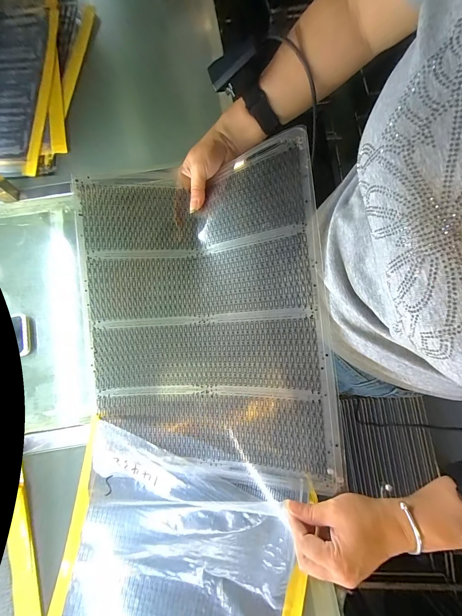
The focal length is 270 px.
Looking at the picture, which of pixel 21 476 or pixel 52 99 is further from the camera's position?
pixel 52 99

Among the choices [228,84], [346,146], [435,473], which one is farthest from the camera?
[346,146]

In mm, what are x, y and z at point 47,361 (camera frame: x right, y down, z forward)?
(-345, 101, 502)

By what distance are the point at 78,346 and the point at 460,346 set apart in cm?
55.5

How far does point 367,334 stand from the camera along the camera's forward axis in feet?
0.972

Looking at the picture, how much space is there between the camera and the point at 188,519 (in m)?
0.388

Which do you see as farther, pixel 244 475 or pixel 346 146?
pixel 346 146

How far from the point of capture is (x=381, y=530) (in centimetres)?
27.5

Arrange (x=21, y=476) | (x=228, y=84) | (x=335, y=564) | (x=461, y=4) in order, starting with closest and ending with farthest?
(x=461, y=4)
(x=335, y=564)
(x=228, y=84)
(x=21, y=476)

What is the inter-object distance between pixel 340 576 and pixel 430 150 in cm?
38.2

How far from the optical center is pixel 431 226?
0.158m

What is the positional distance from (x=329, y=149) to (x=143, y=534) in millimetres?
1546

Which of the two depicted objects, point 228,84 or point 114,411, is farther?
point 114,411

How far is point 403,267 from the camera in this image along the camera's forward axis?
176 mm

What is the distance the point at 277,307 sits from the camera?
0.350m

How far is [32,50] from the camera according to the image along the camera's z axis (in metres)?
0.633

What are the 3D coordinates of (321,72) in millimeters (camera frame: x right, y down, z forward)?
(111, -287, 326)

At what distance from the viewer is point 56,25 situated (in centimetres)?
65.0

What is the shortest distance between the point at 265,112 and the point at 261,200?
5.94 inches

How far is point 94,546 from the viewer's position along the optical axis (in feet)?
1.404

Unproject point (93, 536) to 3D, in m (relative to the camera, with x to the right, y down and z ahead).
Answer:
(-0.221, 0.369, 0.431)

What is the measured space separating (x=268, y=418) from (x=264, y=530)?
16.4 centimetres

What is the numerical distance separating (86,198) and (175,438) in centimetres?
37.1
